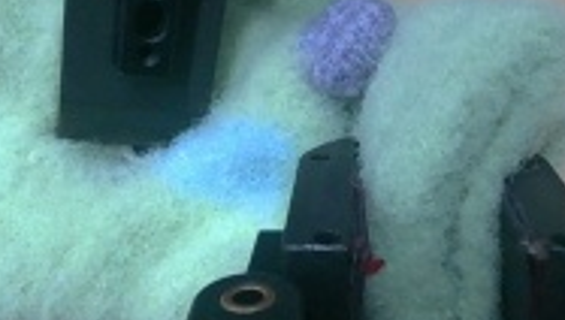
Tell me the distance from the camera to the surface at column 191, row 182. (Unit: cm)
9.8 cm
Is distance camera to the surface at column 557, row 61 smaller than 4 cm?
no
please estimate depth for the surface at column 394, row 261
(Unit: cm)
8.5 cm
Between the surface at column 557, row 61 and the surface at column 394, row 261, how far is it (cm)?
3.6 cm
